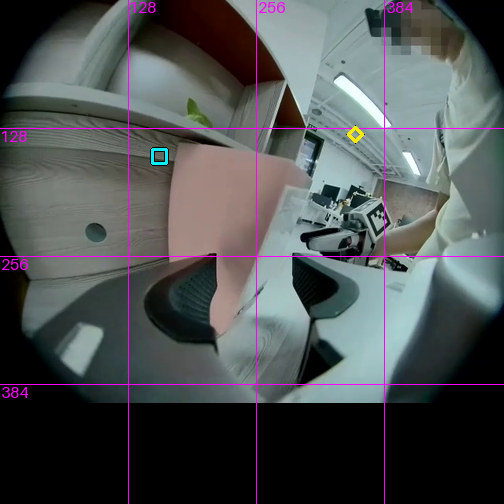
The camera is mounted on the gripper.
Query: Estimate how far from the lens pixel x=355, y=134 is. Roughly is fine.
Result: approx. 2.2 meters
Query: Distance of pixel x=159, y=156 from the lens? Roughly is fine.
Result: approx. 0.2 meters
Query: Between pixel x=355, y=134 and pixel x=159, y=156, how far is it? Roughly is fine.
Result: approx. 3.6 meters
